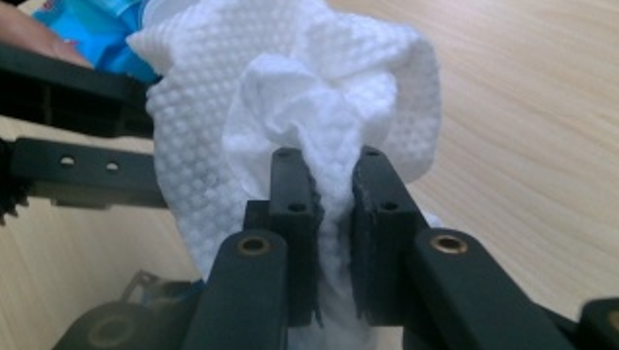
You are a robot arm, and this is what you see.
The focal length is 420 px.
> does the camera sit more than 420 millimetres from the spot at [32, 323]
No
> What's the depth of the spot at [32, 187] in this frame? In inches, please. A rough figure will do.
4
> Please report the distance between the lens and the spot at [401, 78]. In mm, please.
114
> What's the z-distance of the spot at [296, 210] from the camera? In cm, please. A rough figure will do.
8
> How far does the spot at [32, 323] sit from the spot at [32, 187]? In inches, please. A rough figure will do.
8
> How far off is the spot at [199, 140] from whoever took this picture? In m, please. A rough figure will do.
0.09
